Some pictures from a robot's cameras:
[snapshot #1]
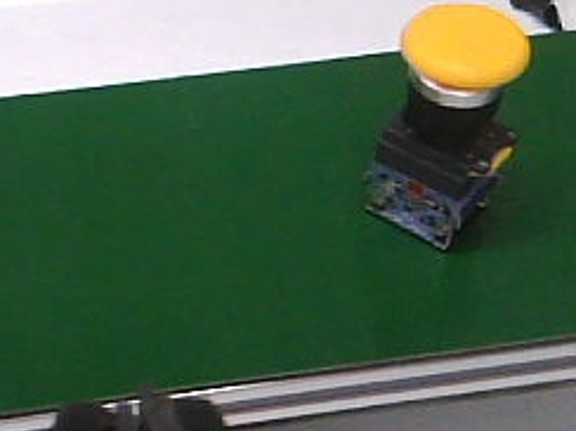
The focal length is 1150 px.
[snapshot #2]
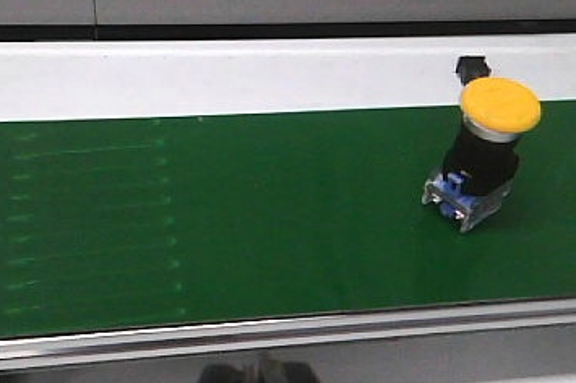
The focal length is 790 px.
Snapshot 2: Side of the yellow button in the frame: right.
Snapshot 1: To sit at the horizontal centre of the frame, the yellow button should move left.
